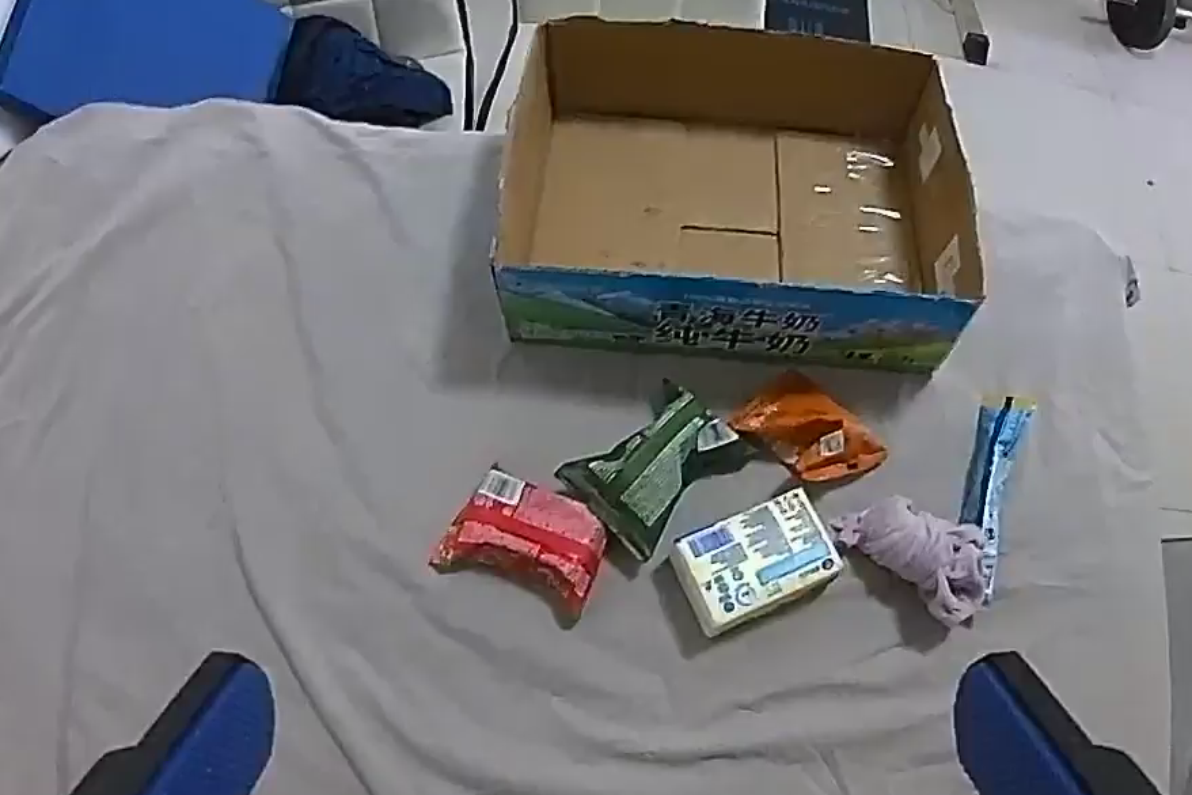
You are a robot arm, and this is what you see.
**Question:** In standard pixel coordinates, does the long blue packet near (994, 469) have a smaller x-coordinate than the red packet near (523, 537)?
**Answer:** No.

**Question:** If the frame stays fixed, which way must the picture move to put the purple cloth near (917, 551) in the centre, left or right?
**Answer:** Left.

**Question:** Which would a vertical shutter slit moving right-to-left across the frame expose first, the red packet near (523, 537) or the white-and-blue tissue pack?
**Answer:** The white-and-blue tissue pack.

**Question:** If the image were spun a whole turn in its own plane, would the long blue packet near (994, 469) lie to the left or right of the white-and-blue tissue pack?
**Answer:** Right.

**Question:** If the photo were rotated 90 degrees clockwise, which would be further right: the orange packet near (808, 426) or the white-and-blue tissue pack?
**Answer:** The orange packet.

